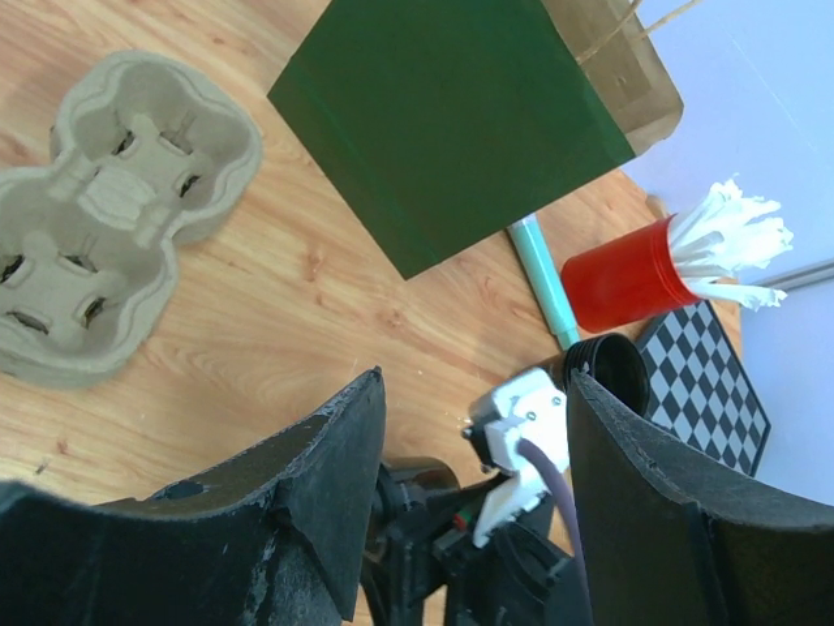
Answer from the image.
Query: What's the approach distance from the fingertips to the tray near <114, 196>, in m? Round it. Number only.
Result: 0.18
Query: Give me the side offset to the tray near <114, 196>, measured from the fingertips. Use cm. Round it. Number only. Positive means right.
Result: -21
